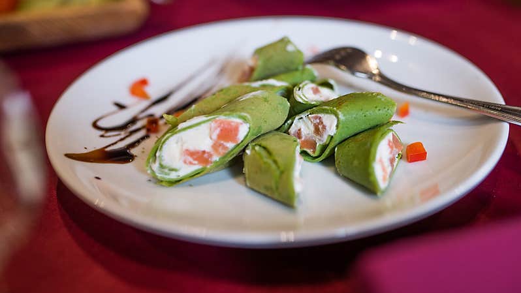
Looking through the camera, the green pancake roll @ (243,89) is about 17.6 inches away.
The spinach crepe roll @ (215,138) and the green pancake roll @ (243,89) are 2.1 inches apart.
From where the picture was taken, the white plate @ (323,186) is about 15.7 inches away.
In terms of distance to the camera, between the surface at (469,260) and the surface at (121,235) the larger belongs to the surface at (121,235).
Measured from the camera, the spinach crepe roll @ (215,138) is 15.9 inches away.
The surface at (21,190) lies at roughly 16.8 inches from the camera.
